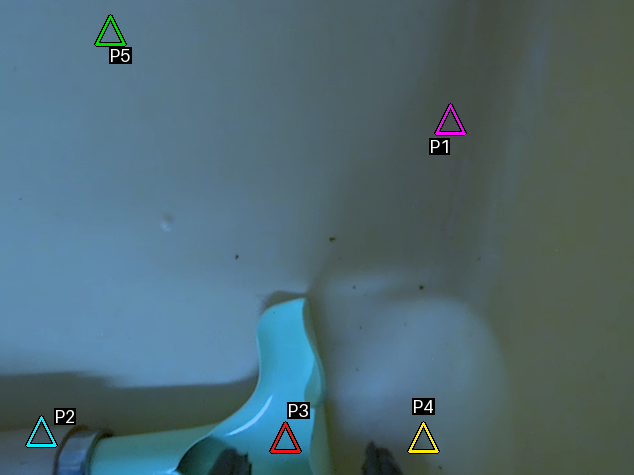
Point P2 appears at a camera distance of 13.1 cm.
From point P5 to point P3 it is 11.9 cm.
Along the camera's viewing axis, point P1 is 11.8 cm out.
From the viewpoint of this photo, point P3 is 12.5 cm away.
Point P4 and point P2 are 11.3 cm apart.
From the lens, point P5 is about 12.3 cm away.
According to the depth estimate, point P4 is 13.1 cm from the camera.
